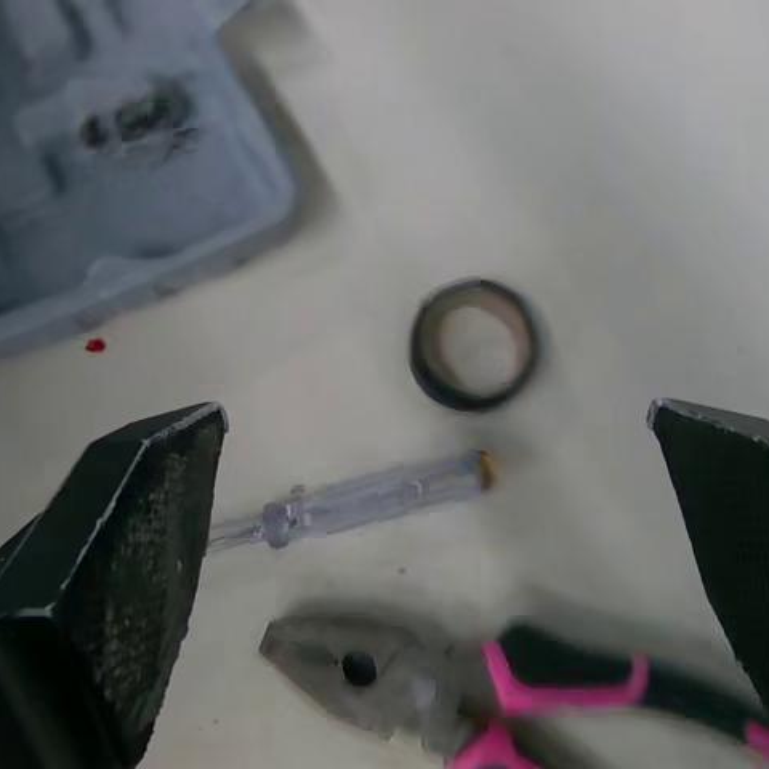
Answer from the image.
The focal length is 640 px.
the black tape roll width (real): 4 cm.
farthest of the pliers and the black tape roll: The black tape roll.
